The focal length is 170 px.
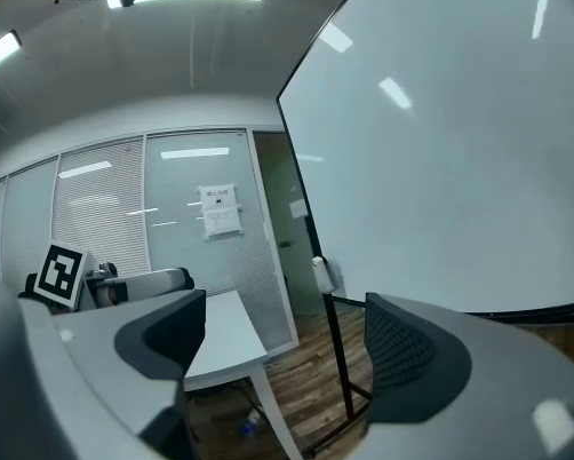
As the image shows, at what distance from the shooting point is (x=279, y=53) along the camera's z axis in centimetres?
153.6

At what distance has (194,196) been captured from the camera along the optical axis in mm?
1436

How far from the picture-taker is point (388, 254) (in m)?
0.400

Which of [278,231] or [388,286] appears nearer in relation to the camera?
[388,286]

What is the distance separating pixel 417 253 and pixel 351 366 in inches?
50.77

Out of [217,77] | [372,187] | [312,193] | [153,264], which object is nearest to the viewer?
[372,187]

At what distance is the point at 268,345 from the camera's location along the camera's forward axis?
1509 mm

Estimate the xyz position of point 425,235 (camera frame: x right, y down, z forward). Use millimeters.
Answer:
(292, 16, 310)

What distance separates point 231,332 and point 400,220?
0.744 meters

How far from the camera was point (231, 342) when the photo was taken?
0.592 metres

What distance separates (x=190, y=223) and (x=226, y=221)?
1.072 ft

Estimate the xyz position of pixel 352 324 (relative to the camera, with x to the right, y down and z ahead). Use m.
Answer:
(0.692, 1.003, 1.671)

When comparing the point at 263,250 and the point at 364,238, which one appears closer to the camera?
the point at 364,238

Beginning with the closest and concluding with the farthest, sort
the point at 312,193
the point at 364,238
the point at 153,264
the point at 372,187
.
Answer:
the point at 372,187 < the point at 364,238 < the point at 312,193 < the point at 153,264

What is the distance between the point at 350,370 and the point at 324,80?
67.12 inches

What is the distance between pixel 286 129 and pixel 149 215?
4.508 feet

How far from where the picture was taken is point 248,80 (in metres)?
1.805

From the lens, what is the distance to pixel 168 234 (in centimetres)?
131.0

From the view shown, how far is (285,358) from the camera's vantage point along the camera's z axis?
1423mm

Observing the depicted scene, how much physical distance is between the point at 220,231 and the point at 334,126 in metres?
1.313

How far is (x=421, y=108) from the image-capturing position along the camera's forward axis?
9.76 inches

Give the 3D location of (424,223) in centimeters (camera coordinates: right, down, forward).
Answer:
(28.8, -0.8, 30.9)

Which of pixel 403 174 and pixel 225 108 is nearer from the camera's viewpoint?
pixel 403 174
